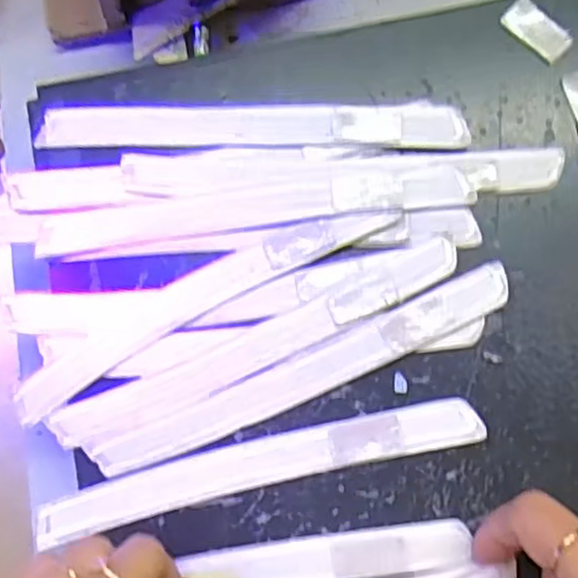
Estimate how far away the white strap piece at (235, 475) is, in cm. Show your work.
Edges: (36, 521), (478, 414)
Real size: about 19.5 cm
Size in the image = sqrt((478 - 36)^2 + (521 - 414)^2) = 455 px
Focal length: about 680 px
Depth = focal length * real size / size in the image = 680 * 19.5 / 455 = 29.1 cm
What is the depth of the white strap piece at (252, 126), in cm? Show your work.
Edges: (41, 126), (468, 126)
Real size: about 19.3 cm
Size in the image = 468 - 41 = 427 px
Depth = focal length * real size / size in the image = 680 * 19.3 / 427 = 30.7 cm
